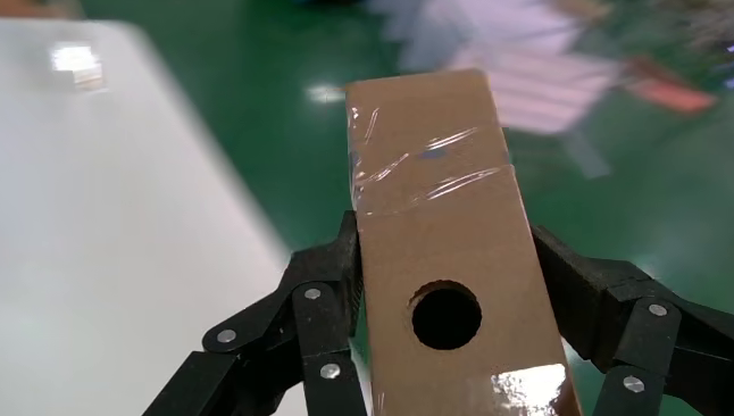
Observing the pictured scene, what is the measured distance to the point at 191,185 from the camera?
0.799 metres

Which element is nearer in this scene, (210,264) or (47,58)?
(210,264)

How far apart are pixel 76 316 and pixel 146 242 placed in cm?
13.0

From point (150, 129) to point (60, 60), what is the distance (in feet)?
0.714

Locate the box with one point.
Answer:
(444,275)

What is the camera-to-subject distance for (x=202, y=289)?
0.683m

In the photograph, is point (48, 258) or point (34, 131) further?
point (34, 131)

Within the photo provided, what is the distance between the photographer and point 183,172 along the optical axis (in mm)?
813

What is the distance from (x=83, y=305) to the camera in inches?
24.68

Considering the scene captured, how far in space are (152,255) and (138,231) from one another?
0.047m

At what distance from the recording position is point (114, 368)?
0.586 m

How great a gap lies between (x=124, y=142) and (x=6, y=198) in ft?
0.591

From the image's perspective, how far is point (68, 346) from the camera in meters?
0.591

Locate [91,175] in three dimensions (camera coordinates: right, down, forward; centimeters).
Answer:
(-40.0, -4.7, 76.1)

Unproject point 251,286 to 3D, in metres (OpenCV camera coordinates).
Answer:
(-0.159, 0.111, 0.704)

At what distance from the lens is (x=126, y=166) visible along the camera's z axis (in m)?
0.790

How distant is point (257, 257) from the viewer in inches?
29.16
